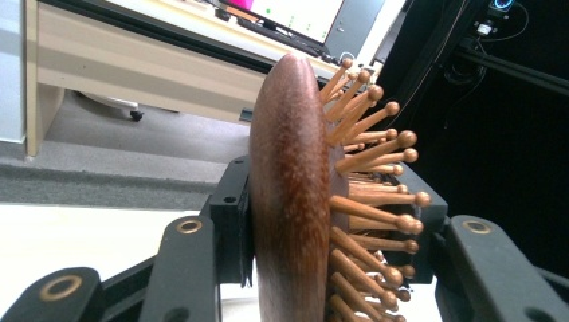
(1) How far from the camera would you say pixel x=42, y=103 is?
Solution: approx. 46.0 in
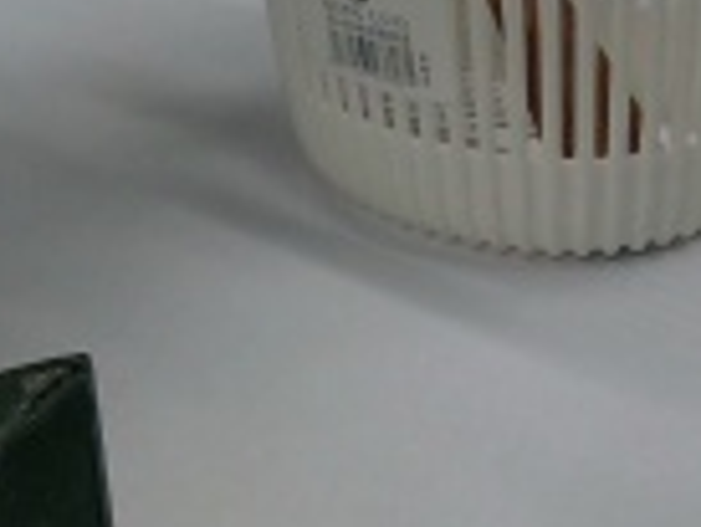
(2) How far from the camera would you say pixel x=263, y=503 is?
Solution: approx. 8.9 in
